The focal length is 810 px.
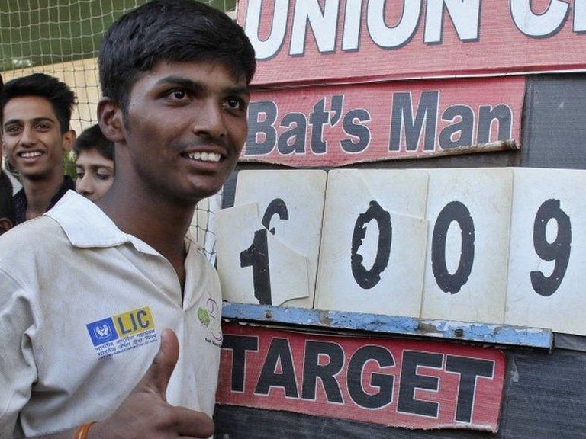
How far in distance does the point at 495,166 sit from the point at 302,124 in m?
0.58

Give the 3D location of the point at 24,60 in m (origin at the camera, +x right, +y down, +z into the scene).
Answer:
(-1.56, -0.92, 4.67)

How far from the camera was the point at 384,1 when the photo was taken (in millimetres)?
2313

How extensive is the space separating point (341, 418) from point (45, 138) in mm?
1910

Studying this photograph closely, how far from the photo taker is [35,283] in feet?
4.97

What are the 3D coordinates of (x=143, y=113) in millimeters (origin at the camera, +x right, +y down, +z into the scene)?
(-320, -227, 1736)

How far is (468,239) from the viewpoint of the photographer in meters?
2.12

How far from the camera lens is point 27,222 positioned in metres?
1.62

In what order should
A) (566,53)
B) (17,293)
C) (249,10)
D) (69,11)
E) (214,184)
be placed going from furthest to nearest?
(69,11), (249,10), (566,53), (214,184), (17,293)

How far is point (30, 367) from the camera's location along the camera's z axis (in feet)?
4.91

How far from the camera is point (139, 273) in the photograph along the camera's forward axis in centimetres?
168

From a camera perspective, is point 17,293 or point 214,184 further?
point 214,184

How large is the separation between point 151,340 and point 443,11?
122 cm

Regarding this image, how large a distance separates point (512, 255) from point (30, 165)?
2145 millimetres

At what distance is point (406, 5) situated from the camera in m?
2.28

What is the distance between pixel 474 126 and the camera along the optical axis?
2.17 m

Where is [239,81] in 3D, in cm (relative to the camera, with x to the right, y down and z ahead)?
(-12, -31, 183)

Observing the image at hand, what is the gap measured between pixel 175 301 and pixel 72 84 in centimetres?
339

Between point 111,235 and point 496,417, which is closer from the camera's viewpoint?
point 111,235

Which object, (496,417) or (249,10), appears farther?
(249,10)

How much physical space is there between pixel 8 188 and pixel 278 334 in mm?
1955

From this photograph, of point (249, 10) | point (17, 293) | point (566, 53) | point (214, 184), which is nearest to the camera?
point (17, 293)

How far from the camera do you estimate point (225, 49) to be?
5.89 feet
